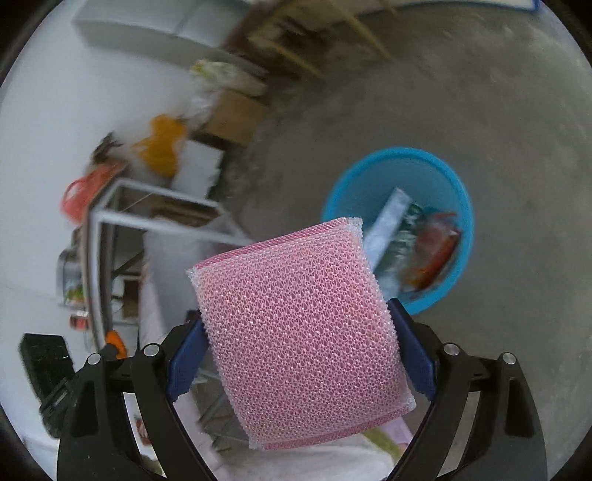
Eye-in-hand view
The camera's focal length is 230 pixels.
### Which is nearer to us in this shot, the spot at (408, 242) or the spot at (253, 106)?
The spot at (408, 242)

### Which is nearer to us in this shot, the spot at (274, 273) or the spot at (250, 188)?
The spot at (274, 273)

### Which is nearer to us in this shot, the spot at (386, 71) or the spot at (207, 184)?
The spot at (386, 71)

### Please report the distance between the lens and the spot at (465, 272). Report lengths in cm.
Roughly 38.1 centimetres

